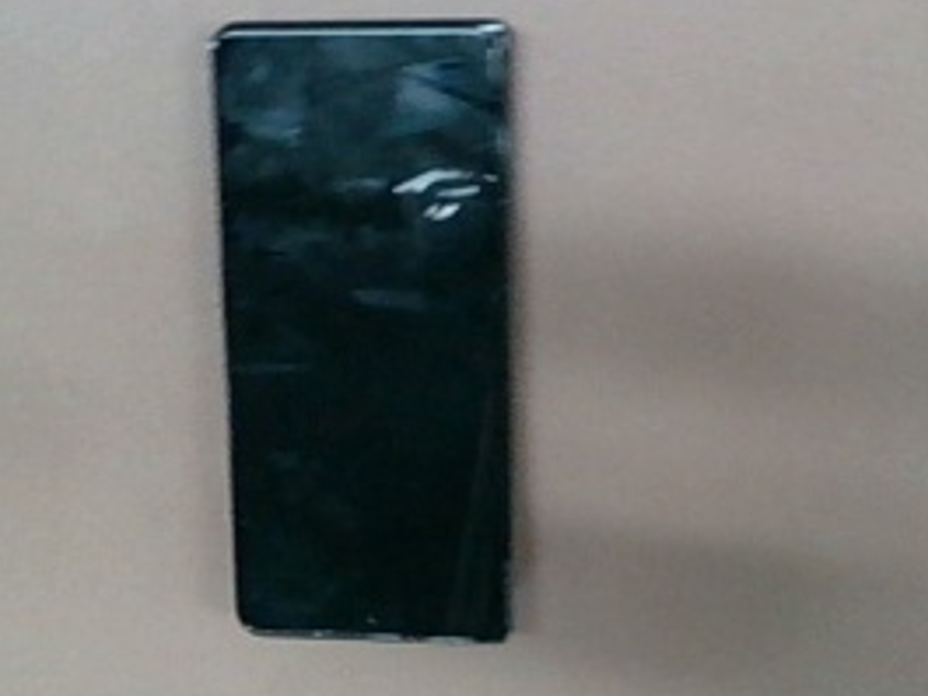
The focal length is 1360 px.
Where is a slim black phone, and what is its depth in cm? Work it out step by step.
Location: (365, 134)
Opposite edges: (362, 26), (362, 634)
Span in the image = 634 - 26 = 608 px
Real span ≈ 15.7 cm
Depth = focal length * real span / span in the image = 1360 * 15.7 / 608 = 35.1 cm
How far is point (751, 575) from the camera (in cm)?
35.2
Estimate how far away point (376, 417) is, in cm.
34.4
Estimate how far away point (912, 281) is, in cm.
33.5
